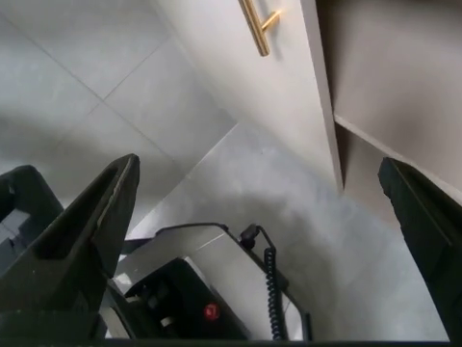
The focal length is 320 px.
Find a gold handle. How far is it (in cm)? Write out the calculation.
Location: (258, 28)
Endpoints: (250, 28), (278, 17)
Span in the image = √((278 − 250)² + (28 − 17)²) = 30 px
Actual span ≈ 3.1 cm
Depth = focal length × actual span / span in the image = 320 × 3.1 / 30 = 33.1 cm
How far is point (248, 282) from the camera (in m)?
0.742
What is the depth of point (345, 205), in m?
0.766
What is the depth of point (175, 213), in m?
0.975
